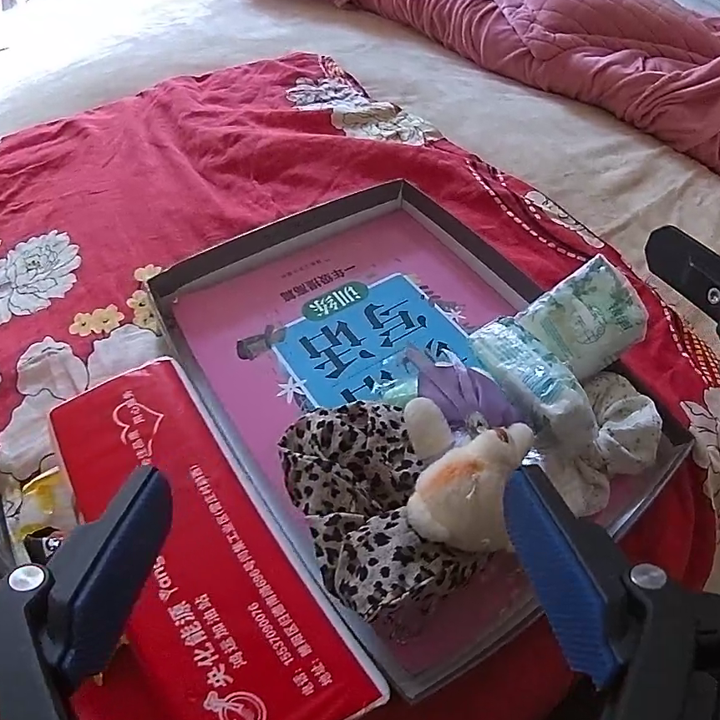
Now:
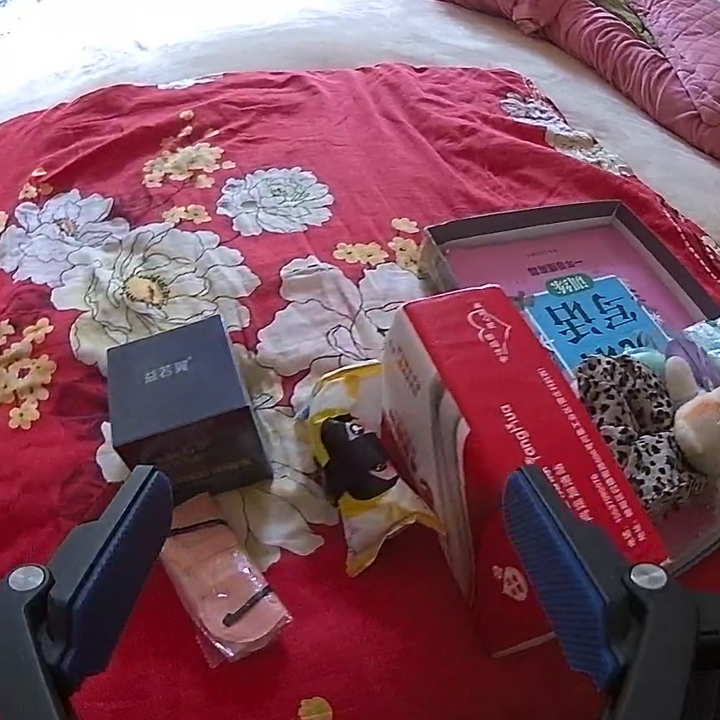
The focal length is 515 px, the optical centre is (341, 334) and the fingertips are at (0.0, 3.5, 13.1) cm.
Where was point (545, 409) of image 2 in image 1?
[192, 523]
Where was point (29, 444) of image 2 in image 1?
out of view
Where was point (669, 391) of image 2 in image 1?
[414, 446]
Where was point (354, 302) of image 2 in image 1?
[80, 384]
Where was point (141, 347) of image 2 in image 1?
out of view
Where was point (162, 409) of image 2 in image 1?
out of view
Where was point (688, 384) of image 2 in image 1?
[435, 437]
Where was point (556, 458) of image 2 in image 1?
[200, 588]
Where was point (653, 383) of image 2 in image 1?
[399, 435]
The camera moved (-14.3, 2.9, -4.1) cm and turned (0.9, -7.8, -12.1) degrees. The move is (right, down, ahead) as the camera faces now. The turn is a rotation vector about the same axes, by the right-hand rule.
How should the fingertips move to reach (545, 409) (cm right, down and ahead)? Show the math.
Same point in image 1: (192, 523)
Lens distortion: too large to triangulate
Depth by eye ≈ 22.8 cm
Right of the camera ≈ 9.6 cm
Down from the camera ≈ 3.5 cm
From the fingertips = (right, down, depth) - fingertips = (9.6, 3.5, 22.8) - (0.0, 3.5, 13.1) = (9.6, 0.0, 9.7) cm
Is that point where the fingertips would close? no
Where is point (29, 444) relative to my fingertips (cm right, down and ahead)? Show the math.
Same point in image 1: out of view, so can't triangulate
Depth by eye ≈ 28.8 cm
Right of the camera ≈ -20.5 cm
Down from the camera ≈ 7.2 cm
From the fingertips = (right, down, depth) - fingertips = (-20.5, 7.2, 28.8) - (0.0, 3.5, 13.1) = (-20.5, 3.7, 15.7) cm
Is that point where the fingertips would close? no
